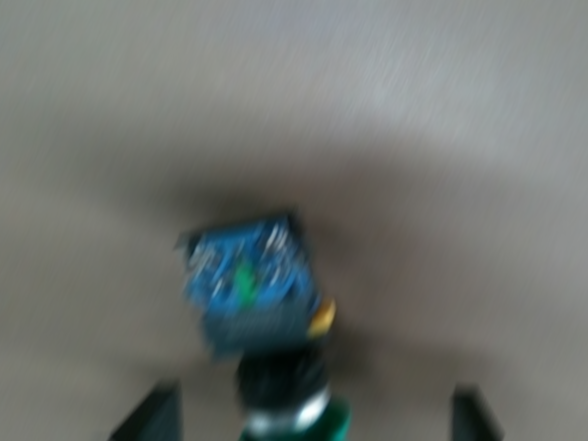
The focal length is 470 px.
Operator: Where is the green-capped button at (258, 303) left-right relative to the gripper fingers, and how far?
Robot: left 1.7 cm
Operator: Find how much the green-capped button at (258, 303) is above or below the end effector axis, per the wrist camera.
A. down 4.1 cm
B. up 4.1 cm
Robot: B.
